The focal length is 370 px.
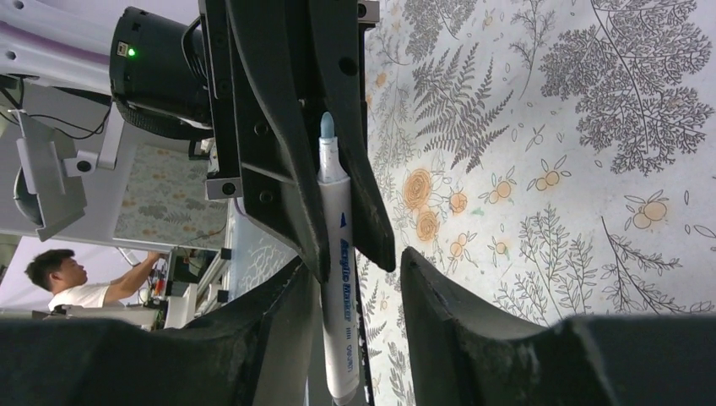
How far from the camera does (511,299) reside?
0.803 ft

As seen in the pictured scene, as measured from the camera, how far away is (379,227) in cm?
11.1

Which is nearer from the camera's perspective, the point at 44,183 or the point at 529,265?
the point at 529,265

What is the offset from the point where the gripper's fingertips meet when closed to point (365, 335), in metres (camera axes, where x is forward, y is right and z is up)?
(0.225, 0.005, -0.113)

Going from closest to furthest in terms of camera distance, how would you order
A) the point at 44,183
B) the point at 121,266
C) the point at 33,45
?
the point at 33,45, the point at 44,183, the point at 121,266

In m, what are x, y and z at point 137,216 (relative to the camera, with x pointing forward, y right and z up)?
(2.155, -1.334, -0.058)

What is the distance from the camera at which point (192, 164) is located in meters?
2.518

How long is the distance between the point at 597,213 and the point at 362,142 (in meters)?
0.163

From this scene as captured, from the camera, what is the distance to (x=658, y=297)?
0.178 m

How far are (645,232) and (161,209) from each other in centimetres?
248.6

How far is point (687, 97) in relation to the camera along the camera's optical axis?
0.606 ft

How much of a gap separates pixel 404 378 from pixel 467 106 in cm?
24.0

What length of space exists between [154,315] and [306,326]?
1.110m

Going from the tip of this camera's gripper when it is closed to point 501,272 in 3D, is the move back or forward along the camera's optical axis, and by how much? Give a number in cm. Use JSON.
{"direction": "forward", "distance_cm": 10.5}

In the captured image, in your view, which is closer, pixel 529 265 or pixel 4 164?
pixel 529 265

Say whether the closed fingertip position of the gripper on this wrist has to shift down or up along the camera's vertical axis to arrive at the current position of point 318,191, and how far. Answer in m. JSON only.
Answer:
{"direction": "up", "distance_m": 0.023}

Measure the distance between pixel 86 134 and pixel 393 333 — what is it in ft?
2.439

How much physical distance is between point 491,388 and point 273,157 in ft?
0.412

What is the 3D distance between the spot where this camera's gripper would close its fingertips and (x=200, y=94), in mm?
140

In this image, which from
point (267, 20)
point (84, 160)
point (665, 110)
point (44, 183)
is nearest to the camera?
point (267, 20)

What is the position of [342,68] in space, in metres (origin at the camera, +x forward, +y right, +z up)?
(0.144, -0.008, 0.054)

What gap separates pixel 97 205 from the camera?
2.085 metres

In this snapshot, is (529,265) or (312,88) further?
(529,265)

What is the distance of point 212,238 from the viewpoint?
2.320 m

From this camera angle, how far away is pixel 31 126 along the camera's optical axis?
548 millimetres

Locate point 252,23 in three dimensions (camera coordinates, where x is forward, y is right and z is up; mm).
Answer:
(131, -39, 66)

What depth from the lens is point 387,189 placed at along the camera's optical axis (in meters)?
0.391
